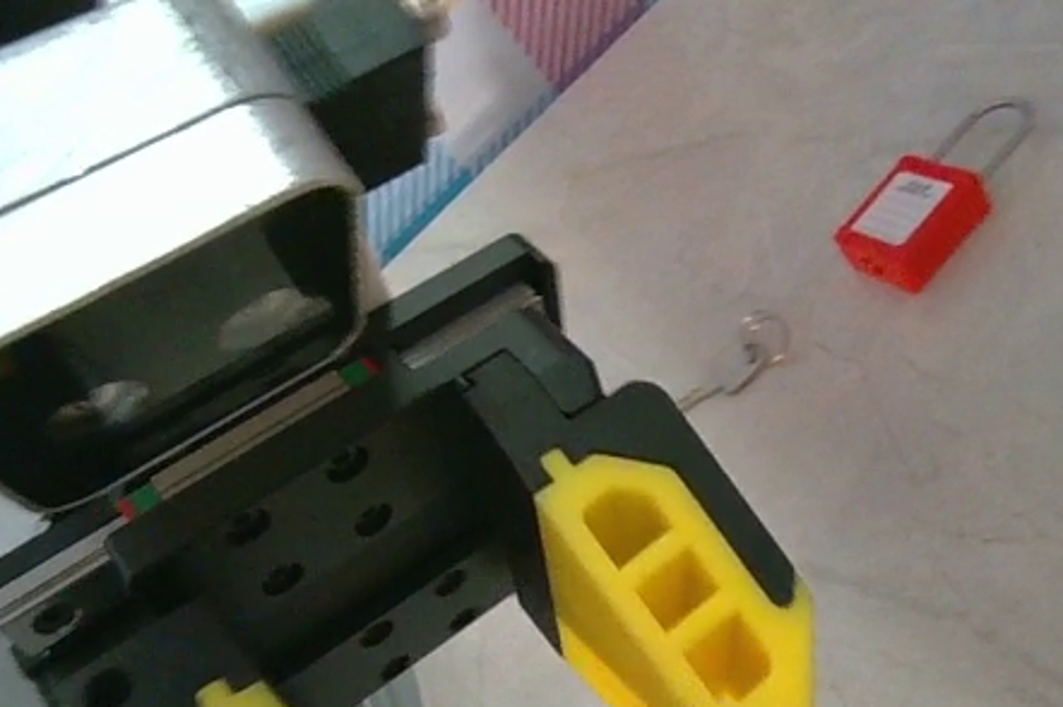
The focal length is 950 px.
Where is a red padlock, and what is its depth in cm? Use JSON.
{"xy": [917, 220], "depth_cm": 35.4}
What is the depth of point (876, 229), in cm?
36.4
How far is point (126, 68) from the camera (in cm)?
7.8
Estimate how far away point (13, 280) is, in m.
0.073
